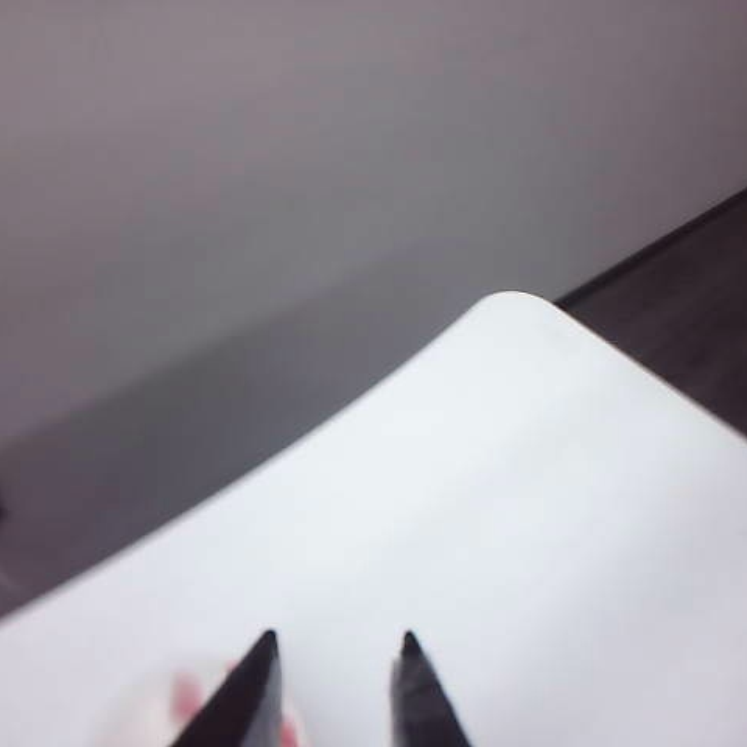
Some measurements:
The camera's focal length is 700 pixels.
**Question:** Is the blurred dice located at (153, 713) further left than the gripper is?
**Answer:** yes

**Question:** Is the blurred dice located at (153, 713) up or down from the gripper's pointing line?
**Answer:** down

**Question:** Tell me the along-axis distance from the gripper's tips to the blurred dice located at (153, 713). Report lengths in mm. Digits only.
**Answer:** 193

